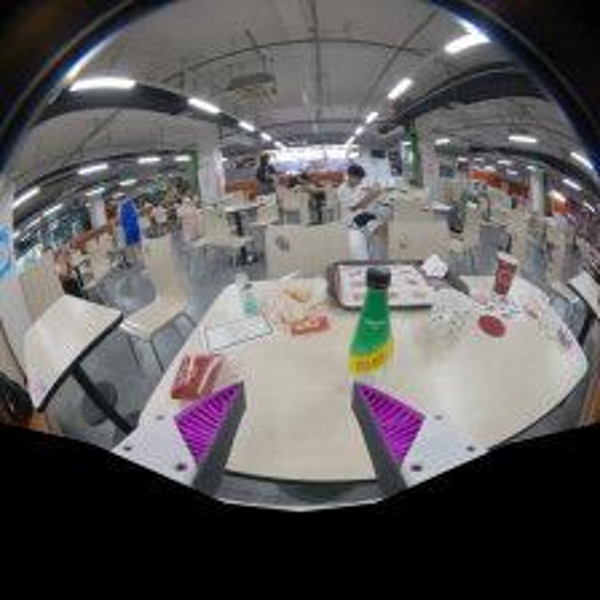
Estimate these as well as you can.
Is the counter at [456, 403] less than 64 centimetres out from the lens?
Yep.
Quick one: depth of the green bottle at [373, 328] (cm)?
It's 30.0 centimetres away.
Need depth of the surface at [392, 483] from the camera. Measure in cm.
Roughly 6.0 centimetres from the viewpoint.
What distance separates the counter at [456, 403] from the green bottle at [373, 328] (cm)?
It comes to 21.8 centimetres.
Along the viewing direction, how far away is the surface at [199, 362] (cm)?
40.1 centimetres from the camera.
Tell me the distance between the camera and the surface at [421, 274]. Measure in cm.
It's about 70.6 centimetres away.
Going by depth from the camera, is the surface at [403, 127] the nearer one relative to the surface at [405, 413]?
Nope.
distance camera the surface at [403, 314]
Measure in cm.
Maybe 53.9 centimetres.
